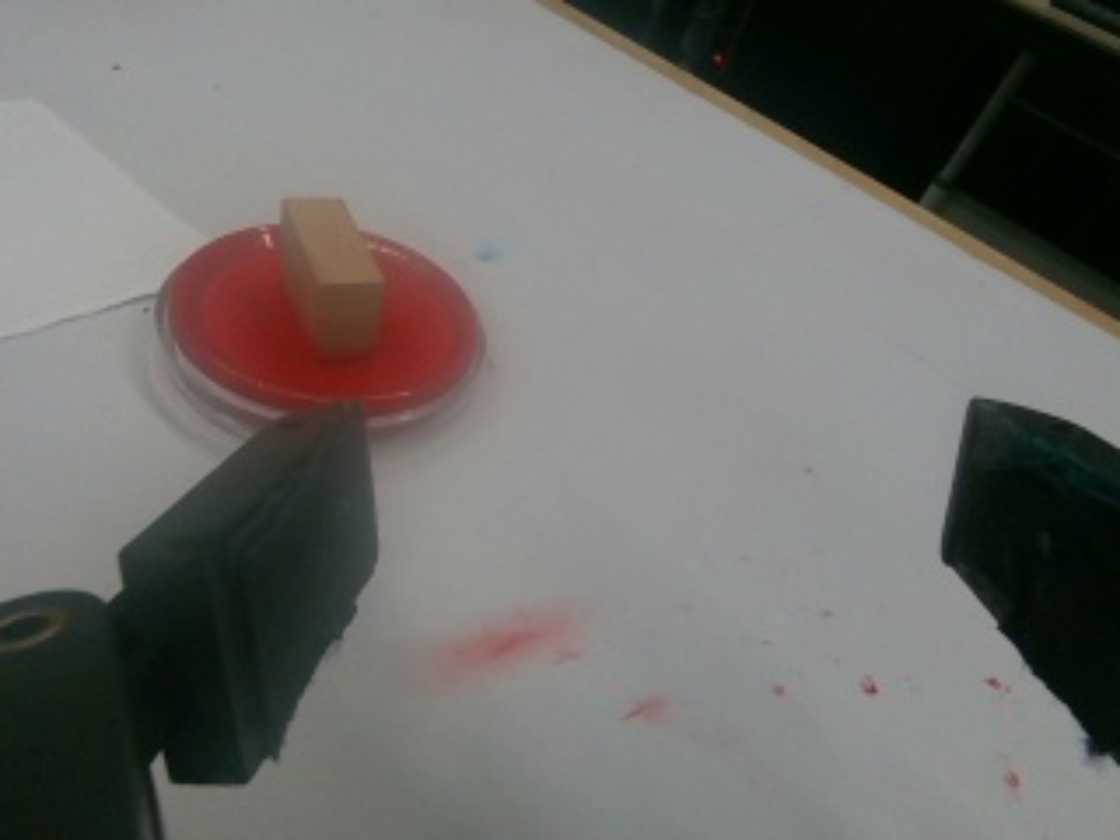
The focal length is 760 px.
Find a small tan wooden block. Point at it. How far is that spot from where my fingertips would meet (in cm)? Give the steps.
Where the fingertips would meet: pixel (660, 478), depth ≈ 11.2 cm
Small tan wooden block: pixel (330, 271), depth ≈ 16.8 cm
Ahead = object depth − fingertip depth = 16.8 − 11.2 = 5.6 cm
Right of the fingertips ≈ -6.8 cm
Down from the fingertips ≈ -4.2 cm
Straight-line distance = √(ahead² + right² + down²) = √(5.6² + (-6.8)² + (-4.2)²) = 9.8 cm
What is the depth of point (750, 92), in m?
1.852
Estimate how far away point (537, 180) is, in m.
0.317
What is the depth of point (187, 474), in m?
0.163
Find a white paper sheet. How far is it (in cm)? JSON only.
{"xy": [15, 236], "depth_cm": 19.7}
